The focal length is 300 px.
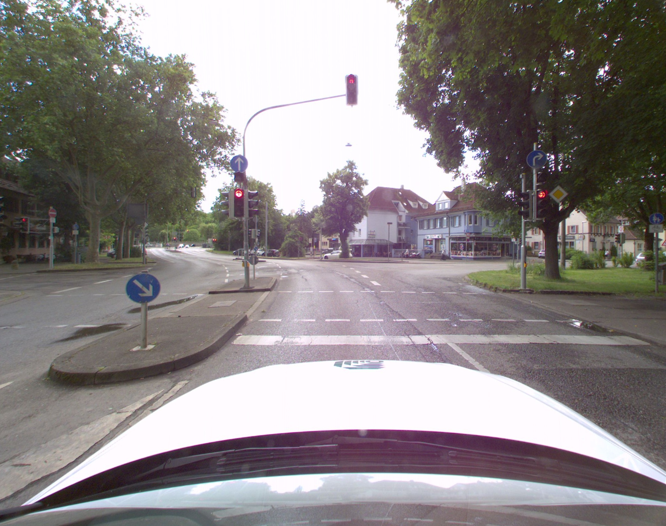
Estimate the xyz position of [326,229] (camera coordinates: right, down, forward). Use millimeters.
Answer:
(-703, -4228, 38067)

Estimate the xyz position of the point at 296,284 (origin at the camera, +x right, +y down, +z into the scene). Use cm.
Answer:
(-142, 84, 1248)

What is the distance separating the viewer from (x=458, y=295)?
9.50m

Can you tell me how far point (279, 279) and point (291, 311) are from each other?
766 cm

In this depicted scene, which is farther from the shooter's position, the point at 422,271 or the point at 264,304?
the point at 422,271

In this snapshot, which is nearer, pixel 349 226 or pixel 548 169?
pixel 548 169

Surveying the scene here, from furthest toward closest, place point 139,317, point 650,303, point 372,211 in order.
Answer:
point 372,211 → point 650,303 → point 139,317

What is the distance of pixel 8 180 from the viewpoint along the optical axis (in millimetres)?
30235

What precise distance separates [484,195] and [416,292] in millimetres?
6798

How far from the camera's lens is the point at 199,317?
6323 millimetres

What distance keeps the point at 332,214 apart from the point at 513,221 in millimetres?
28502

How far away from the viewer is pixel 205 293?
430 inches

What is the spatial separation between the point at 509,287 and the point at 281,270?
1397cm

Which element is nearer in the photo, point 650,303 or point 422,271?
point 650,303

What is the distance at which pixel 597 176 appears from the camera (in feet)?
36.9

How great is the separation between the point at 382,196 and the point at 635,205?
42.1 metres

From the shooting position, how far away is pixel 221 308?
780 cm

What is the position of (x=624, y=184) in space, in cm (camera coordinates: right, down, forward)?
(2260, -595, 2170)

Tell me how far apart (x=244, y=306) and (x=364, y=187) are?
1136 inches

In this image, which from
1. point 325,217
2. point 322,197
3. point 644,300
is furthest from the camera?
point 322,197

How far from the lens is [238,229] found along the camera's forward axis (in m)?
73.7

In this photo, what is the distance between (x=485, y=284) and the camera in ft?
38.0

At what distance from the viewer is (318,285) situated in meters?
12.1
